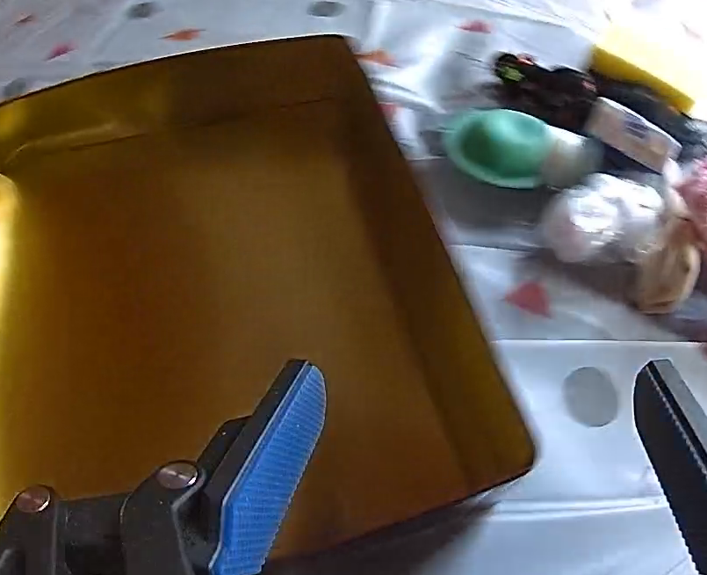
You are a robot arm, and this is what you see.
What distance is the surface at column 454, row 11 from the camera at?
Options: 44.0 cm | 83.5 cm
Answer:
44.0 cm
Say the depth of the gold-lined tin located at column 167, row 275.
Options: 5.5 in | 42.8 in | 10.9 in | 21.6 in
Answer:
10.9 in
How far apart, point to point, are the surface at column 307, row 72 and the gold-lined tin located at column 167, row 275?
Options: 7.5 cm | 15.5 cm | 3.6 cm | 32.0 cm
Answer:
15.5 cm
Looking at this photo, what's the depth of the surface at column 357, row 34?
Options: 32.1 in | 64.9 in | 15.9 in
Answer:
15.9 in
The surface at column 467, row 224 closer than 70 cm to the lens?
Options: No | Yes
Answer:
Yes
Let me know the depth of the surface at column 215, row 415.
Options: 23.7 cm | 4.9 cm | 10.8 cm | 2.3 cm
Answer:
23.7 cm
